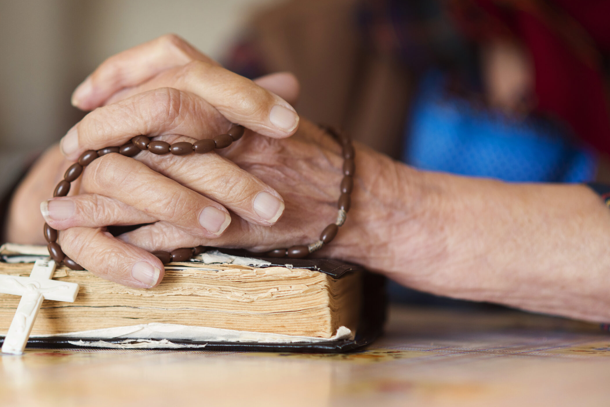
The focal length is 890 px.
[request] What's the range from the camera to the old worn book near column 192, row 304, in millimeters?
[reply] Approx. 374 millimeters
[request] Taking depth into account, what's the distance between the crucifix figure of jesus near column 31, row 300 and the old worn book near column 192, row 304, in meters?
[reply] Approx. 0.07 meters
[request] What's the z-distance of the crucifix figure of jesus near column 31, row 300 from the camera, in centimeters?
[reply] Approx. 37 centimeters
